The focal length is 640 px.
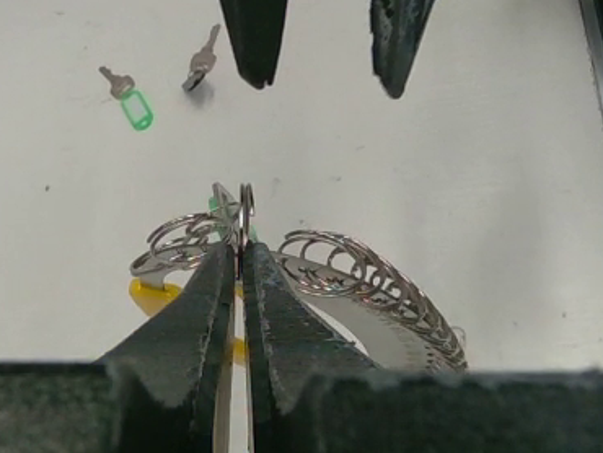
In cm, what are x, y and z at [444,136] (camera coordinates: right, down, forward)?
(10.4, -6.7, 47.9)

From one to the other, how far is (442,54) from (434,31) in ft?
0.077

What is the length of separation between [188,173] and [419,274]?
21.2 cm

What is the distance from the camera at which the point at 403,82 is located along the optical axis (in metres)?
0.159

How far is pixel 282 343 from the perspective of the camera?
0.293 feet

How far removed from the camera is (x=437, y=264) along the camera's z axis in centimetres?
44.8

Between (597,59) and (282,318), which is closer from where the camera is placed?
(282,318)

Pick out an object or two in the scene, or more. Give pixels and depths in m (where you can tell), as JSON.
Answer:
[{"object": "green-tagged key", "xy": [131, 100], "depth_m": 0.586}, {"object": "bare key", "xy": [202, 59], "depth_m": 0.574}, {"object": "pinched keyring", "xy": [374, 276]}]

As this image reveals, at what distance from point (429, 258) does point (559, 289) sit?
83 millimetres

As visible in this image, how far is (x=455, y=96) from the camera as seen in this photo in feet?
1.598

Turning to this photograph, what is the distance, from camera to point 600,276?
416mm

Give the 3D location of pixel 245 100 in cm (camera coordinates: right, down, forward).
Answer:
(-4.9, -10.9, 54.6)

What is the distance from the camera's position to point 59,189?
57.5 centimetres

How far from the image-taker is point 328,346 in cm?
8.9

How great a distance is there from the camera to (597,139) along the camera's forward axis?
445 millimetres

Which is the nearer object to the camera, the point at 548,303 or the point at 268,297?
the point at 268,297

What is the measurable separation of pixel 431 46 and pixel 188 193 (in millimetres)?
230

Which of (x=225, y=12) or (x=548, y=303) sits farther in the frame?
(x=548, y=303)
